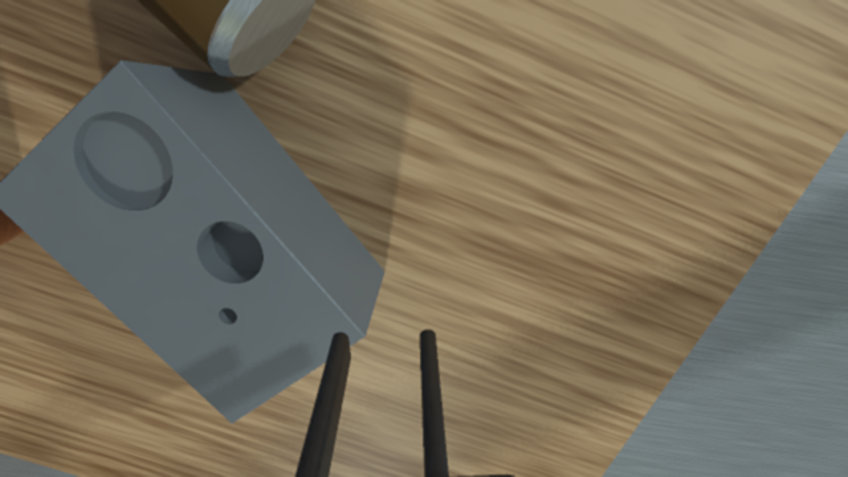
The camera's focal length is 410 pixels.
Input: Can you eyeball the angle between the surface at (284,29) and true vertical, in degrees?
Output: 0 degrees.
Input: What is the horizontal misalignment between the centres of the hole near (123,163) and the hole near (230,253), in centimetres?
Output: 4.3cm.
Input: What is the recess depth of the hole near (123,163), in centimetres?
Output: 0.4cm.
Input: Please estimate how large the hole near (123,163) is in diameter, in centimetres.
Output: 3.2cm.
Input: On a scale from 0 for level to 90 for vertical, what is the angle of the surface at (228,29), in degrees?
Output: 48 degrees.
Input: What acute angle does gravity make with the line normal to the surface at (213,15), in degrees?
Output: 14 degrees.
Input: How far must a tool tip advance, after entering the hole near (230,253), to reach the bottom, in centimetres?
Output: 1.1cm.
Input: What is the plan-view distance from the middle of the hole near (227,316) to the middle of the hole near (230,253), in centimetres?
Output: 2.5cm.
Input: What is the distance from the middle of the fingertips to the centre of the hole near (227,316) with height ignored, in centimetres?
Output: 6.2cm.
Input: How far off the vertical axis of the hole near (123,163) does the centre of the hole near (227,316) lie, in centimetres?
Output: 6.1cm.
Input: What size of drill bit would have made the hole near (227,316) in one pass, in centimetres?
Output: 0.7cm.
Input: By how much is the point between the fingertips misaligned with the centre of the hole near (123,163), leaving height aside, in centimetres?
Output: 10.0cm.
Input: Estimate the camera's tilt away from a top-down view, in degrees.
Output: 19 degrees.
